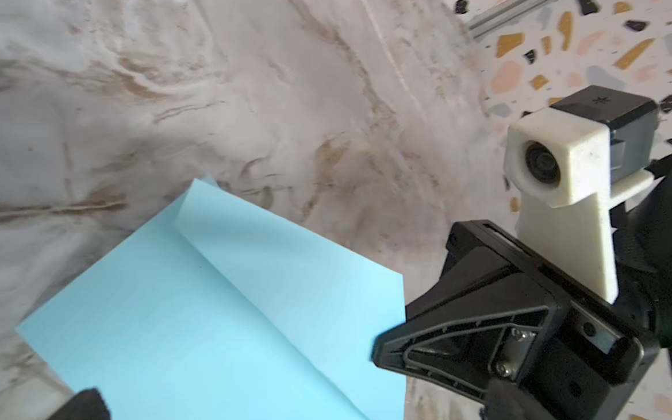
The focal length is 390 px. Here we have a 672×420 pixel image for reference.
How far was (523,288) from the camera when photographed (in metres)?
0.192

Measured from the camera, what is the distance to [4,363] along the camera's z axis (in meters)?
0.133

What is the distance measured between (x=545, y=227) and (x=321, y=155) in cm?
16.5

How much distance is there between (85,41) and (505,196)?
2.213 ft

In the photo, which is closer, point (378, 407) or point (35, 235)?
point (35, 235)

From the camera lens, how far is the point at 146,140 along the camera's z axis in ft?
0.635

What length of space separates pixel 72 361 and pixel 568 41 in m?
0.856

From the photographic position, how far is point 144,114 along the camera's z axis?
0.195 metres

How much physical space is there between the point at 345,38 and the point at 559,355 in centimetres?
30.4

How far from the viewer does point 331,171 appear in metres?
0.318

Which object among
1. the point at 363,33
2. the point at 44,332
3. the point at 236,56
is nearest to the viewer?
the point at 44,332

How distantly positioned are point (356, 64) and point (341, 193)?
0.141 m

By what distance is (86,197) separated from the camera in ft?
0.543

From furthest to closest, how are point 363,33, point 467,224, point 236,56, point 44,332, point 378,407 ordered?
point 363,33
point 236,56
point 467,224
point 378,407
point 44,332

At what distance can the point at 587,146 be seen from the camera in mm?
157

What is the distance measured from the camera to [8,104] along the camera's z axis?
0.482 feet

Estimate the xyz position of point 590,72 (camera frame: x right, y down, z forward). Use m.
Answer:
(0.438, -0.226, 0.716)

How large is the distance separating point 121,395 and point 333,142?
0.234 meters

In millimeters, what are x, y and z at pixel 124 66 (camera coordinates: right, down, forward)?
(-112, -71, 191)

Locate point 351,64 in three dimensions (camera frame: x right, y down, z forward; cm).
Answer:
(1.3, -13.3, 37.8)

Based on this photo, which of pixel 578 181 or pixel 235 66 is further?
pixel 235 66

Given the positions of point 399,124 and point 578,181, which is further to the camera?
point 399,124

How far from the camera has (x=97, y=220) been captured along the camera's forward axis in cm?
16.7
